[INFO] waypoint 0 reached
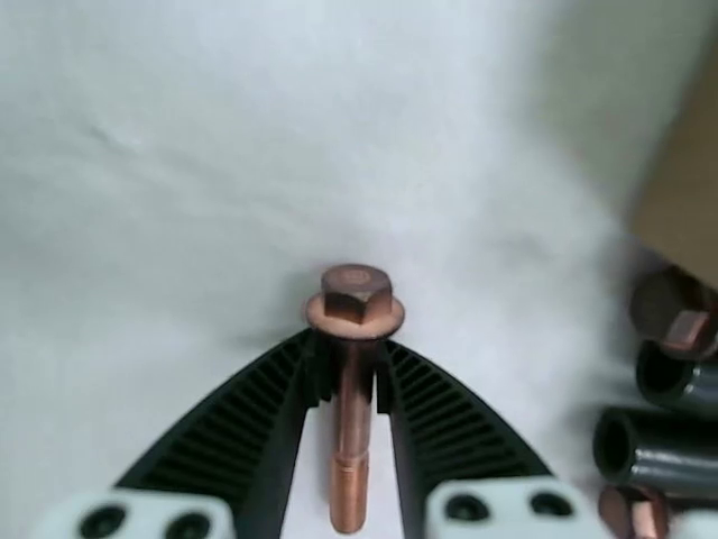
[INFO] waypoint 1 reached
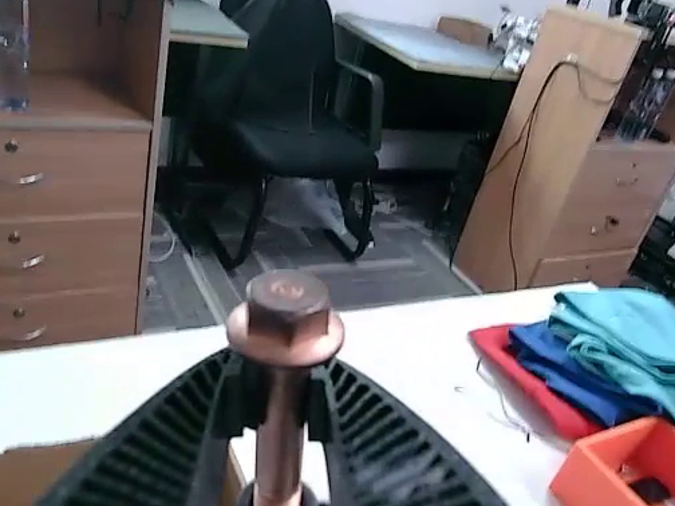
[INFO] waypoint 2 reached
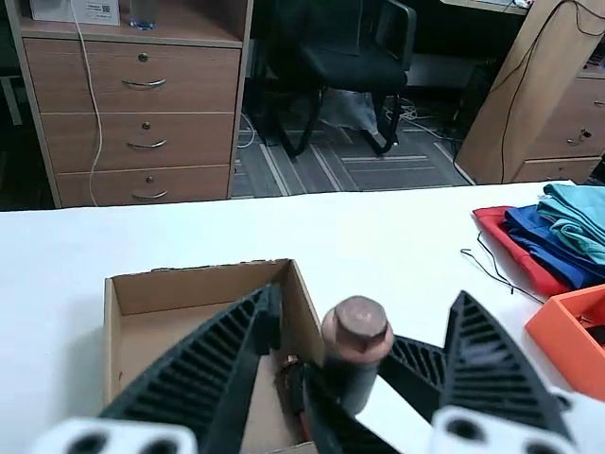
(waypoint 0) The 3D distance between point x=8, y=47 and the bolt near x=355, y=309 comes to 0.083 m.
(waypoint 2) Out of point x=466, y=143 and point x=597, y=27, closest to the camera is point x=597, y=27.
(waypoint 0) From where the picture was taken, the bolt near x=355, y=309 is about 0.106 m away.
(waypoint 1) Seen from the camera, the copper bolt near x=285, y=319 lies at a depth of 0.113 m.
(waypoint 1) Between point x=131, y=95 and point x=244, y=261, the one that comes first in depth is point x=131, y=95.
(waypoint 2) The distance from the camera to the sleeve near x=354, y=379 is 0.132 m.
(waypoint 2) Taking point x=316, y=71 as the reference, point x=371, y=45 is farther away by 0.249 m.
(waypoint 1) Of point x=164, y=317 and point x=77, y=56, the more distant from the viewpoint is point x=164, y=317.
